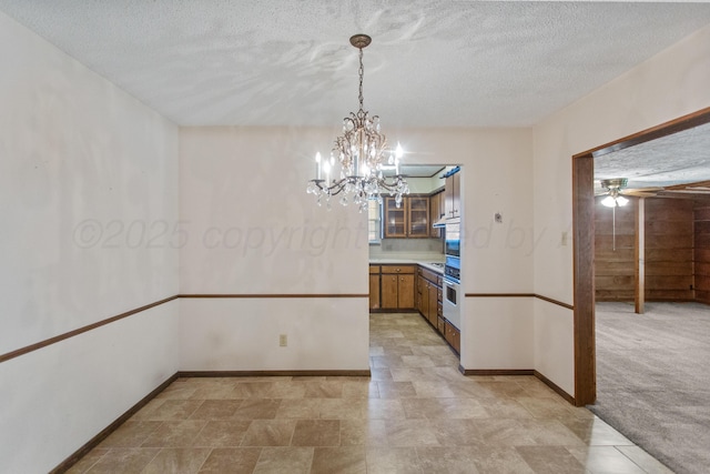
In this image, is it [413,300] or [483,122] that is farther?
[413,300]

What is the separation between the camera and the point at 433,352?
4.16 metres

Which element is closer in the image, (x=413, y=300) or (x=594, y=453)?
(x=594, y=453)

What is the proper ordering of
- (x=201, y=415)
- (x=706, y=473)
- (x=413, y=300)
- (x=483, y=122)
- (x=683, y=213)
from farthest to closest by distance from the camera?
1. (x=683, y=213)
2. (x=413, y=300)
3. (x=483, y=122)
4. (x=201, y=415)
5. (x=706, y=473)

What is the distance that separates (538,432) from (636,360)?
234 centimetres

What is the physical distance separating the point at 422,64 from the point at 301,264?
2.14 m

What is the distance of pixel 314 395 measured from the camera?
3068 millimetres

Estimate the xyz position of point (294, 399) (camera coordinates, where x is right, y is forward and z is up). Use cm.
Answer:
(-53, 301, -141)

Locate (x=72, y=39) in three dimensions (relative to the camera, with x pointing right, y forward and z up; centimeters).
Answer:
(-160, 196, 112)

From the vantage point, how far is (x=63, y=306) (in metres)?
2.12

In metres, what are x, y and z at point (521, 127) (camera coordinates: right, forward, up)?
(1.70, 3.52, 1.12)

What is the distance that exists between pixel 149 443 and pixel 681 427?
3820mm

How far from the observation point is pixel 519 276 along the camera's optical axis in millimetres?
3545

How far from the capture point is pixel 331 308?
3527mm

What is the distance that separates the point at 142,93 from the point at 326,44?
1666 mm

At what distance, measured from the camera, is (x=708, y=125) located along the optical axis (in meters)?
2.82

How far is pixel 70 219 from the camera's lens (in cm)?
217

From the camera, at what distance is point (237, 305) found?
3.50m

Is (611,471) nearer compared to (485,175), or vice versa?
(611,471)

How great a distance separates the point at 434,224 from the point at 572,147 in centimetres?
286

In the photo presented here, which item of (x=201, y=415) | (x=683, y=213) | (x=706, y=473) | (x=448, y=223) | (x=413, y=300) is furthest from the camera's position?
(x=683, y=213)

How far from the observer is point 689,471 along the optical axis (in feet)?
6.83

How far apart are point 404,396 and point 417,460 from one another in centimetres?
85
